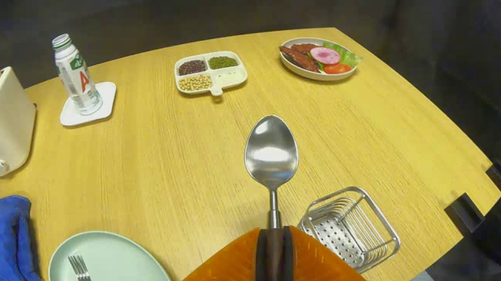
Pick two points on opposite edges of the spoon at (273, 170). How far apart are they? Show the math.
Real size: about 3.5 cm
Endpoints: (254, 179), (298, 160)
Apparent size = sqrt((298 - 254)^2 + (179 - 160)^2) = 48 px
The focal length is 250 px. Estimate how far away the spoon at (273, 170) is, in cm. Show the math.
Distance from the camera = focal length * real size / apparent size = 250 * 3.5 / 48 = 18.2 cm
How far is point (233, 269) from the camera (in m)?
0.09
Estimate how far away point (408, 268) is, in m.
0.25
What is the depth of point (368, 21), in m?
0.81
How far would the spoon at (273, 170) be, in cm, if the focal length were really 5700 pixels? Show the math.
Distance from the camera = focal length * real size / apparent size = 5700 * 3.5 / 48 = 415.6 cm
